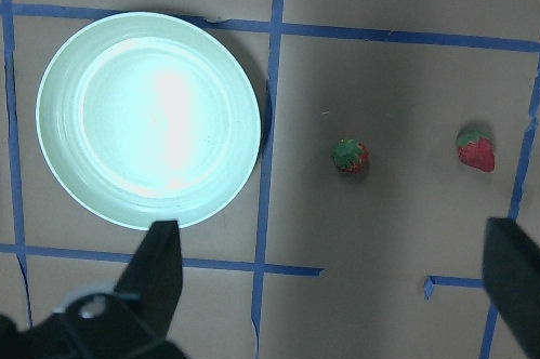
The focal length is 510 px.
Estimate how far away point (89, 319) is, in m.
0.096
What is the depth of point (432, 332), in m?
0.514
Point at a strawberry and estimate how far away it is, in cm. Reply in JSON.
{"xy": [474, 145], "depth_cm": 43.6}
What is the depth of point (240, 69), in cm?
43.3
